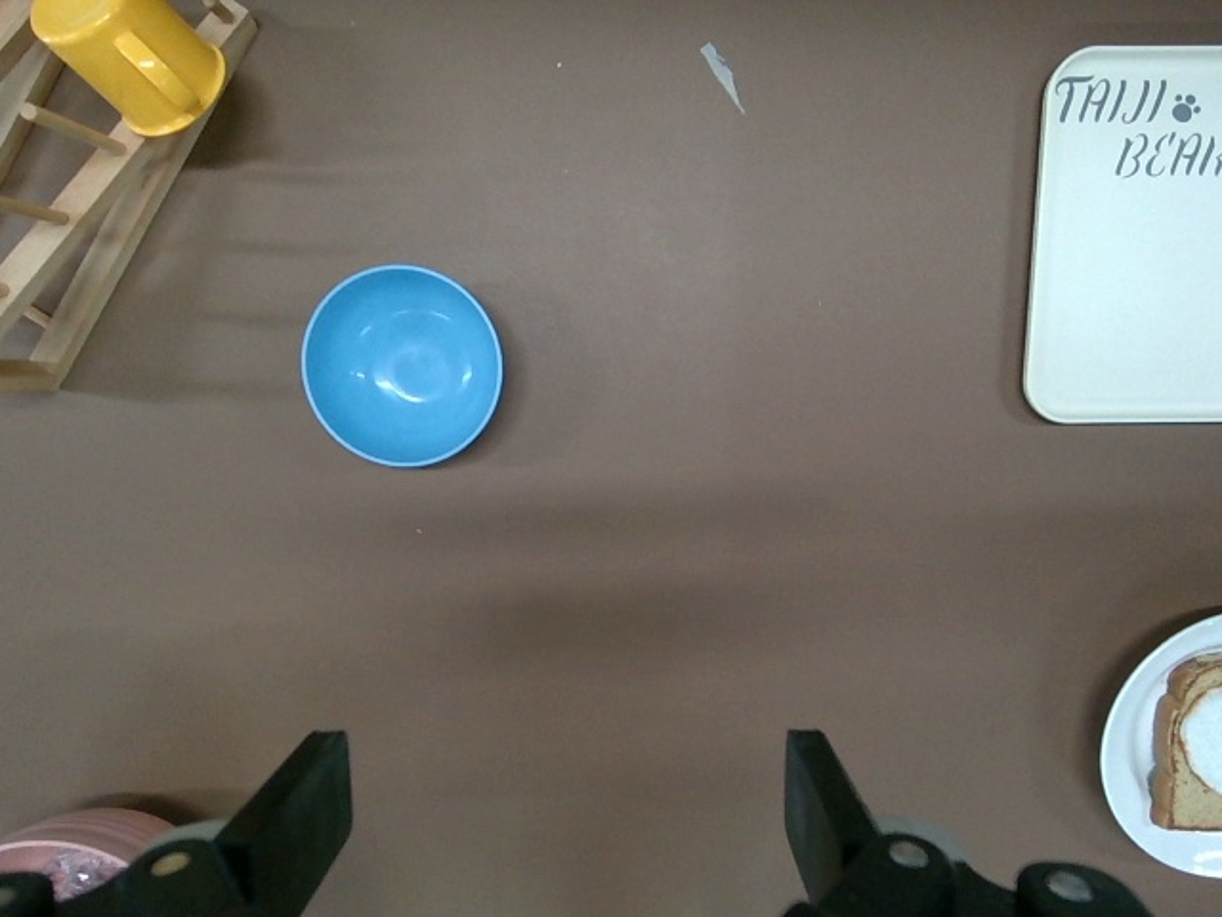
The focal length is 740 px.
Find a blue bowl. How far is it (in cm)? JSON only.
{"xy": [401, 348], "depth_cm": 53.5}
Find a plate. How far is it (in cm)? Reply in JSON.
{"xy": [1127, 266], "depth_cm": 54.8}
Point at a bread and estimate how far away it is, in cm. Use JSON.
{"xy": [1186, 784], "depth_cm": 57.4}
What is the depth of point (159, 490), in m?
0.562
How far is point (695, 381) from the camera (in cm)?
55.5
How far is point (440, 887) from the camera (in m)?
0.611
